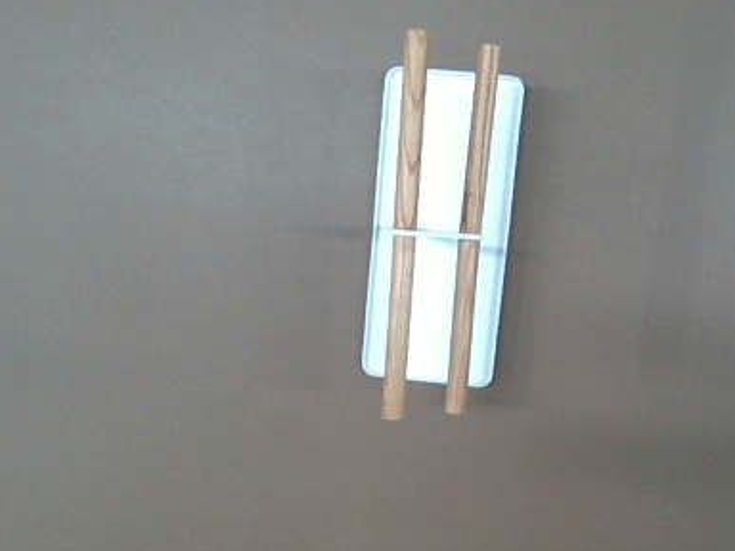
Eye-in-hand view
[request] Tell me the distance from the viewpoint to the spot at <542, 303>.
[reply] Depth: 23.0 inches.
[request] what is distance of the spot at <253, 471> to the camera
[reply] That's 24.8 inches.
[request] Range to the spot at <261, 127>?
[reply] Depth: 24.0 inches.
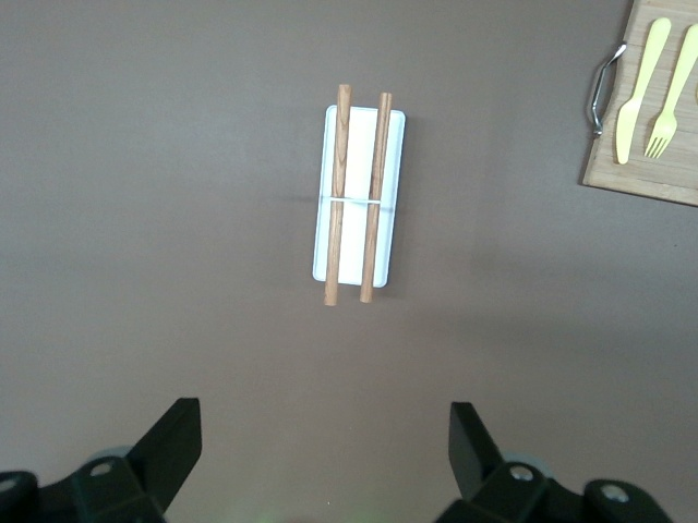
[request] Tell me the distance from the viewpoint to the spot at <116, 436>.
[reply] Depth: 26.7 inches.
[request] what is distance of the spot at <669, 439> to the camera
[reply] That's 24.3 inches.
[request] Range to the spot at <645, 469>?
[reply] Depth: 24.7 inches.
